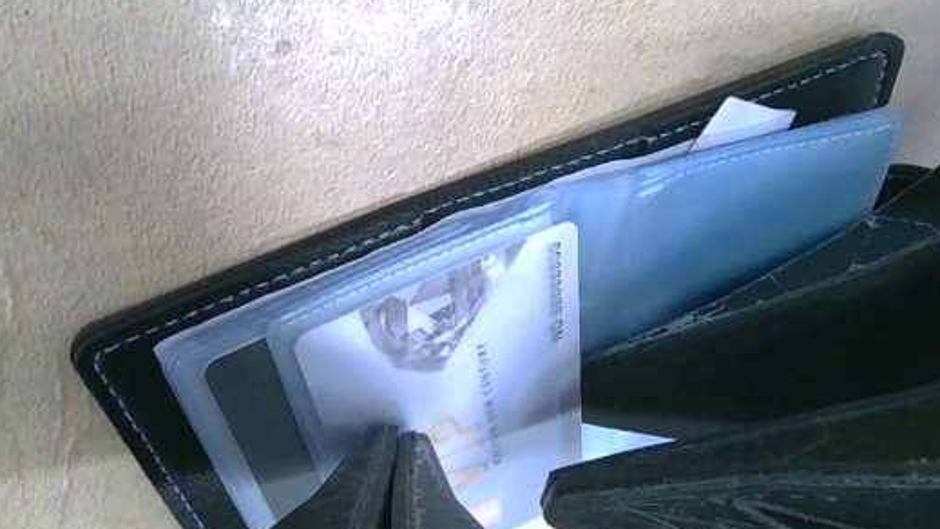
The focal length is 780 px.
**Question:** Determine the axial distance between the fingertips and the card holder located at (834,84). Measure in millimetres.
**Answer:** 49

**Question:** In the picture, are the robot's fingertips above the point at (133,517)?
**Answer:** yes

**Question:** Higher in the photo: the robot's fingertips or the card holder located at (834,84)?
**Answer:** the card holder located at (834,84)

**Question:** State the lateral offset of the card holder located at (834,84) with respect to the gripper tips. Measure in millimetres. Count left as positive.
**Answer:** -83

